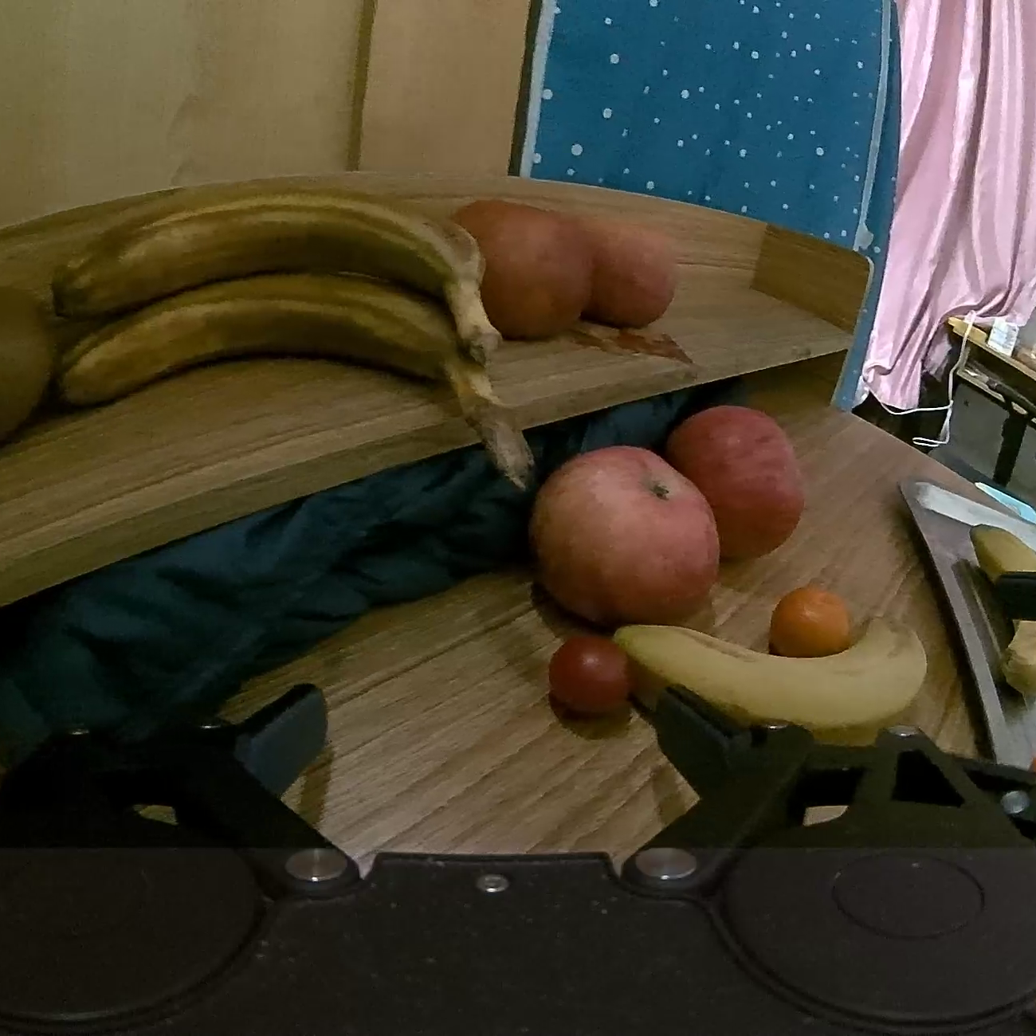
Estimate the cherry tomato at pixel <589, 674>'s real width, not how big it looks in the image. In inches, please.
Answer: 0.9 in
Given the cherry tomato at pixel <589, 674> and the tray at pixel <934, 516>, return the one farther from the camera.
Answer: the tray
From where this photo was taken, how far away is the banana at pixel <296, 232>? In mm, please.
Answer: 173 mm
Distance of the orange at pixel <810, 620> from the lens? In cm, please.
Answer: 19.0 cm
